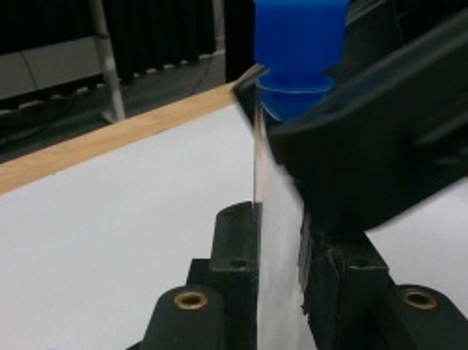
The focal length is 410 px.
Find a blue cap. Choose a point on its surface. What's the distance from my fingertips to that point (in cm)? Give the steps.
Where the fingertips would meet: pixel (277, 250), depth ≈ 11.4 cm
Blue cap: pixel (299, 23), depth ≈ 5.7 cm
Ahead = object depth - fingertip depth = 5.7 - 11.4 = -5.7 cm
Right of the fingertips ≈ -0.2 cm
Down from the fingertips ≈ -3.6 cm
Straight-line distance = sqrt(ahead^2 + right^2 + down^2) = sqrt((-5.7)^2 + (-0.2)^2 + (-3.6)^2) = 6.7 cm
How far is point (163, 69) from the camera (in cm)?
244.8
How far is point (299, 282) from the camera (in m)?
0.088
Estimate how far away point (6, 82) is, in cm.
151.8
